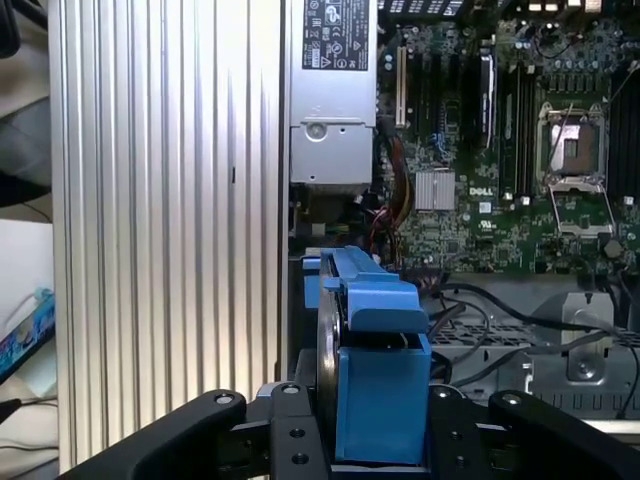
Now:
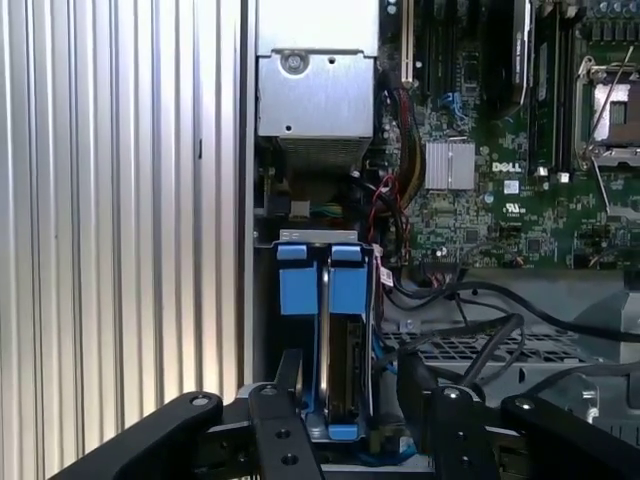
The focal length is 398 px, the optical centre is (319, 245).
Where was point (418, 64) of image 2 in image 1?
[409, 110]
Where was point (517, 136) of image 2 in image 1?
[490, 166]
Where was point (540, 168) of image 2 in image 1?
[506, 193]
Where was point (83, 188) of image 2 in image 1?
[140, 208]
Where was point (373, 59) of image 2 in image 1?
[372, 128]
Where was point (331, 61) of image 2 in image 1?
[342, 130]
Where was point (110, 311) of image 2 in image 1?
[161, 307]
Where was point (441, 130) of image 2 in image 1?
[428, 162]
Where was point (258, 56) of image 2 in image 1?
[291, 126]
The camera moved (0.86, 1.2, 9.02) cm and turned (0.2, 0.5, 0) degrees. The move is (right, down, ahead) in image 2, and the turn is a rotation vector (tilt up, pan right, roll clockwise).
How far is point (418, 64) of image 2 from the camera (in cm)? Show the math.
Match in image 1: (409, 110)
Lens distortion: small
With the camera's turn undone = (409, 110) rotated by (-0.2, -0.5, 0) degrees = (405, 112)
Disparity in y = 112 − 64 = 48 px
Pixels from centre = 112 − 245 = -133 px
Depth = (focal length × move down − pixels from centre × move ahead) ÷ disparity = (398 × 1.2 − (-133) × 9.02) ÷ 48 = (477.6 − (-1199.66)) ÷ 48 = 1677.26 ÷ 48 = 34.9 cm
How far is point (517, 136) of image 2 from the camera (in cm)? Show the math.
Match in image 1: (490, 166)
Lens distortion: small
With the camera's turn undone = (490, 166) rotated by (-0.2, -0.5, 0) degrees = (486, 168)
Disparity in y = 168 − 136 = 32 px
Pixels from centre = 168 − 245 = -77 px
Depth = (focal length × move down − pixels from centre × move ahead) ÷ disparity = (398 × 1.2 − (-77) × 9.02) ÷ 32 = (477.6 − (-694.54)) ÷ 32 = 1172.14 ÷ 32 = 36.6 cm
